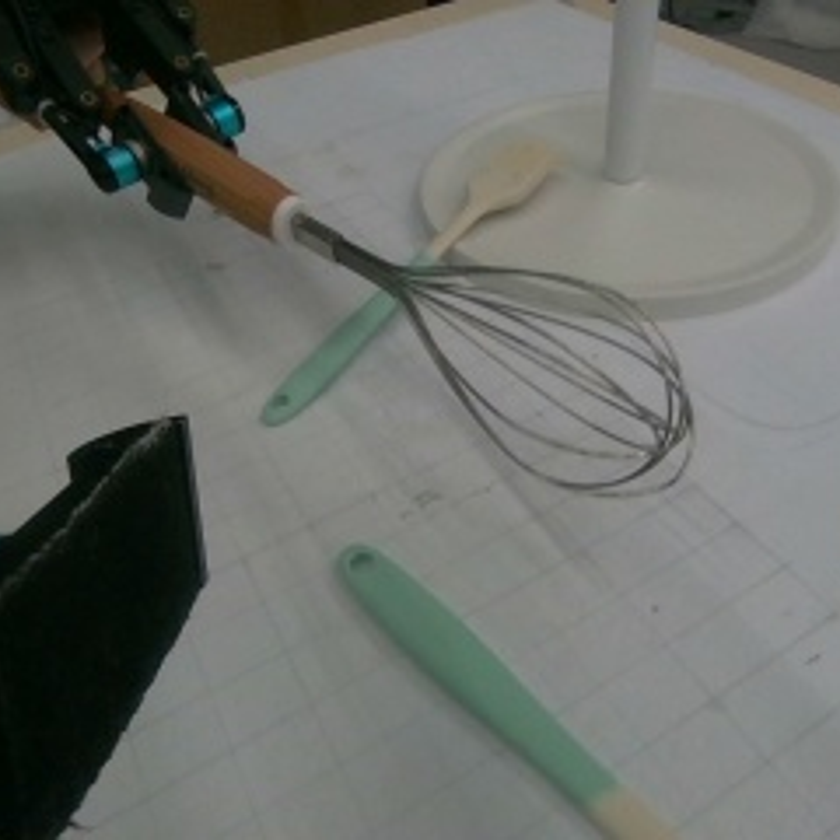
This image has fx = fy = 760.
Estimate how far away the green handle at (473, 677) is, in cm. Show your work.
Actual size ~ 1.6 cm
Endpoints: (455, 695), (495, 656)
Size in pixels = sqrt((495 - 455)**2 + (695 - 656)**2) = 56 px
Depth = focal length * actual size / size in pixels = 760 * 1.6 / 56 = 21.7 cm
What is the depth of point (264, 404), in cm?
30.4
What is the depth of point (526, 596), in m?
0.233
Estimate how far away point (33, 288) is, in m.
0.382
